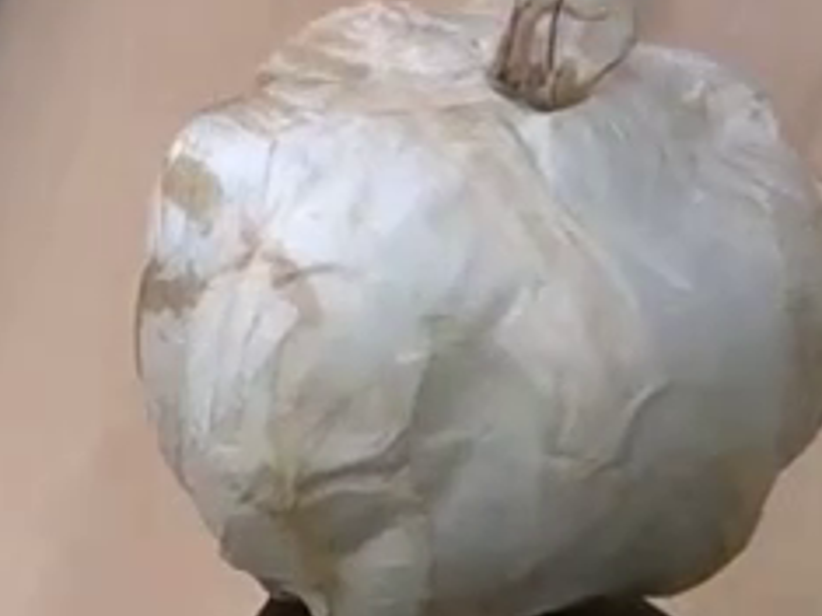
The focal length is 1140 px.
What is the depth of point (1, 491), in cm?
23.2
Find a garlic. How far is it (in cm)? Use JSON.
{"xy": [501, 295], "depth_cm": 5.9}
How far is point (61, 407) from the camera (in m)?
0.24
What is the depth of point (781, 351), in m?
0.06
